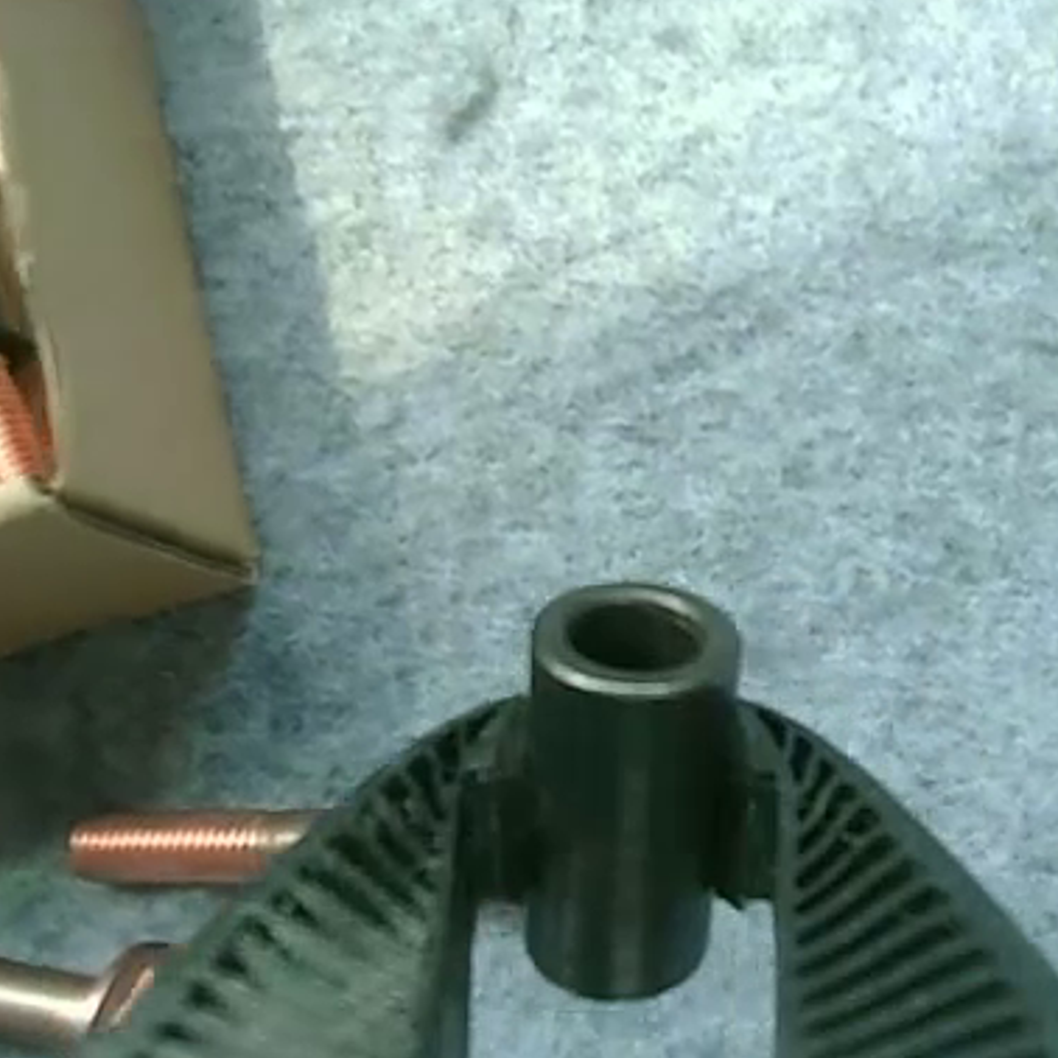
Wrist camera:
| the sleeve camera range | 11.2 cm |
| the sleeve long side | 3.9 cm |
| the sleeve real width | 1.9 cm |
